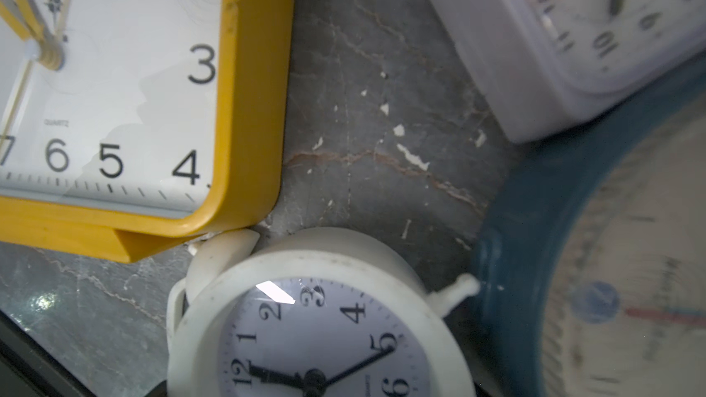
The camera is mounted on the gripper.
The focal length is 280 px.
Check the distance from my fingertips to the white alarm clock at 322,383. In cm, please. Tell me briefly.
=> approx 1.6 cm
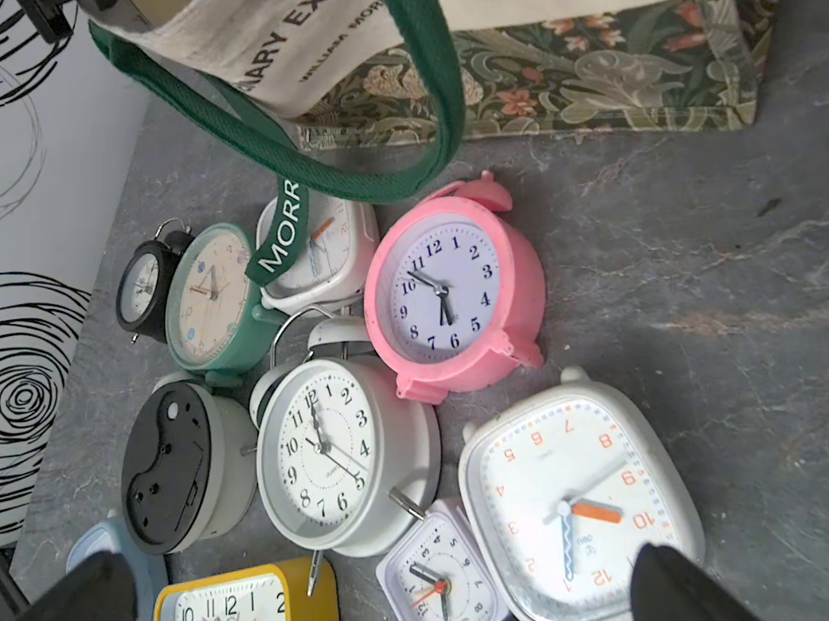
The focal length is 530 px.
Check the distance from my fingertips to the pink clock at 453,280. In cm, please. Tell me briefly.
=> approx 23.3 cm
